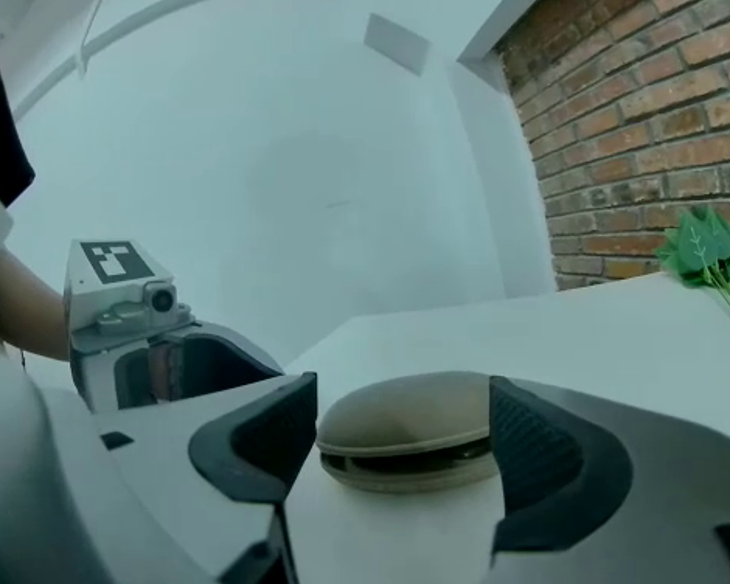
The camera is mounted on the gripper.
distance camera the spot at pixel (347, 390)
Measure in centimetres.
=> Around 31.3 cm.
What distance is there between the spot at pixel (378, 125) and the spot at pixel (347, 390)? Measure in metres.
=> Approximately 0.728 m.
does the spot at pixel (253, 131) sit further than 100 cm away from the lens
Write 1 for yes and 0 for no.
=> 0
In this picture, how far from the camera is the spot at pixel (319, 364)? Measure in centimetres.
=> Estimated at 42.0 cm.
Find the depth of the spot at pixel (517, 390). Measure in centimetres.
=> Looks like 7.5 cm.
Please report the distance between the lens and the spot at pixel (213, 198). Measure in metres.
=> Close to 0.616 m.
